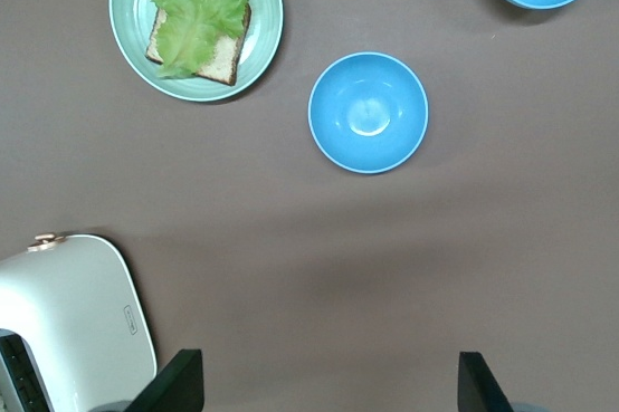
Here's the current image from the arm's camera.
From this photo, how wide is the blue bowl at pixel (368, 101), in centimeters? about 13.5 centimeters
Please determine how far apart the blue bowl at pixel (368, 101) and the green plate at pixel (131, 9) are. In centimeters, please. about 29.9 centimeters
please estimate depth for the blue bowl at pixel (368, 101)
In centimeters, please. about 52.1 centimeters
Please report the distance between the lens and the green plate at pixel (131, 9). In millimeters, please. about 505 millimeters
